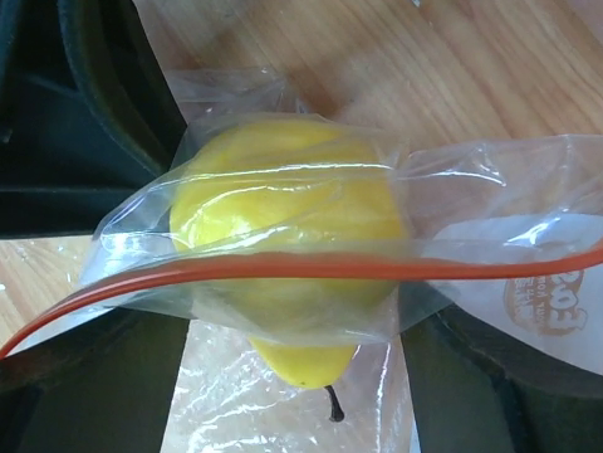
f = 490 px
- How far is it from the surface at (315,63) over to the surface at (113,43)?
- 7.5 centimetres
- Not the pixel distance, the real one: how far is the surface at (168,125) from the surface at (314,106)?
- 5.6 centimetres
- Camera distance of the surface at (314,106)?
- 18.7 centimetres
